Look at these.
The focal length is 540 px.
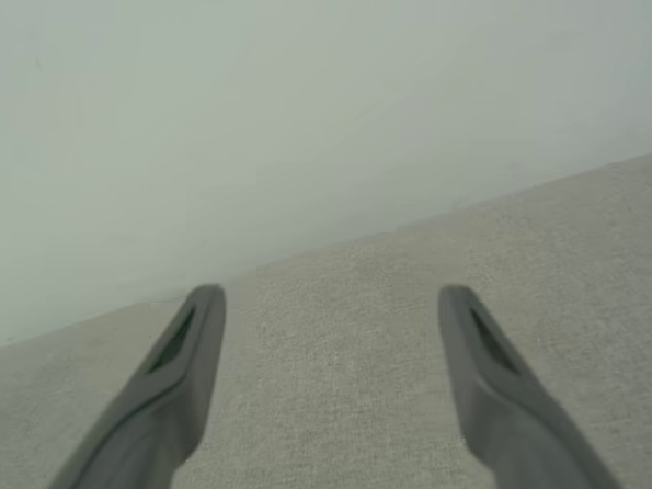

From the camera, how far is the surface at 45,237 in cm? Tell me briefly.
Approximately 76.4 cm.

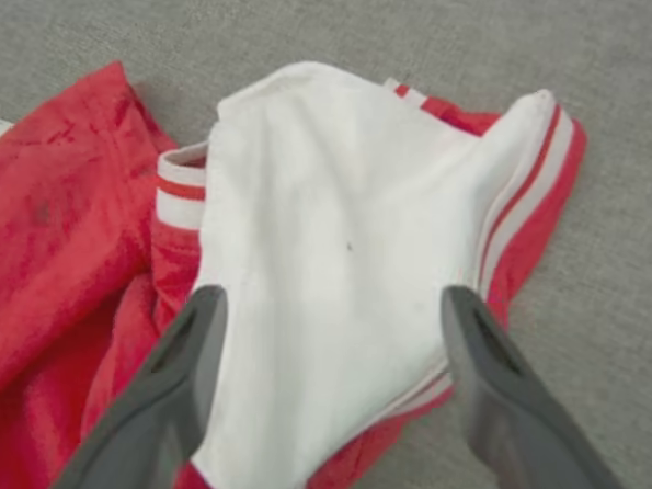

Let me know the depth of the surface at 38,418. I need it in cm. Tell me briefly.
Around 15.0 cm.

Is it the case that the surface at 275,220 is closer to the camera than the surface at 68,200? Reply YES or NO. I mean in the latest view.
YES.

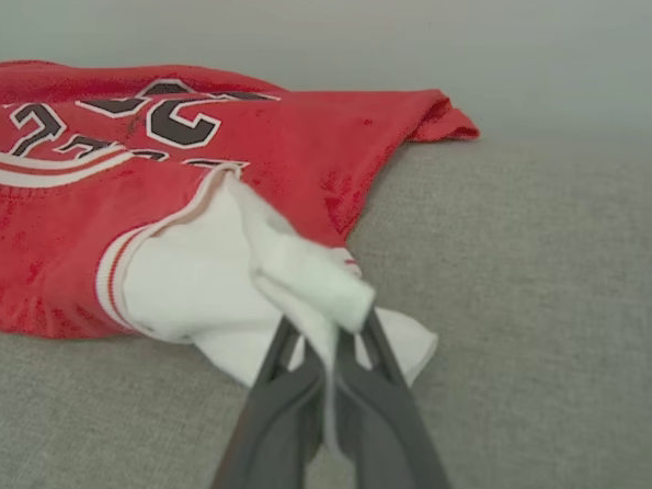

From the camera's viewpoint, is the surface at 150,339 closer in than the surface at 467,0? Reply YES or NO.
YES.

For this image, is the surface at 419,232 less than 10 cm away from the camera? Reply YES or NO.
NO.

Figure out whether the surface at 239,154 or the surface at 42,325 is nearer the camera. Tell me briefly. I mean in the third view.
That would be the surface at 42,325.

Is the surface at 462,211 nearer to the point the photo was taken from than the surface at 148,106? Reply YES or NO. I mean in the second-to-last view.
YES.

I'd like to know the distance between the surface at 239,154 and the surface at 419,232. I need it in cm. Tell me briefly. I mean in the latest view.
My estimate is 10.5 cm.

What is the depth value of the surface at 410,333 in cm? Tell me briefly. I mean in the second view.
It's about 13.5 cm away.

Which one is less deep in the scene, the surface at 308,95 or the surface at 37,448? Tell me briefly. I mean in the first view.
The surface at 37,448 is in front.

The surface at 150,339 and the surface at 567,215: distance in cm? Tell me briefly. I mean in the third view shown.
~20.4 cm

